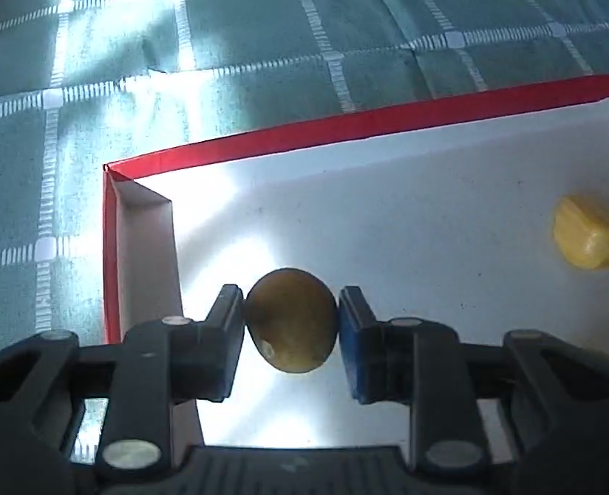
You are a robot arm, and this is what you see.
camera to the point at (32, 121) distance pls 12 in
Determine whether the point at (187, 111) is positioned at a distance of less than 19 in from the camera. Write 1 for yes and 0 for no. 1
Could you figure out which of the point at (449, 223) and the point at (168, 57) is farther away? the point at (168, 57)
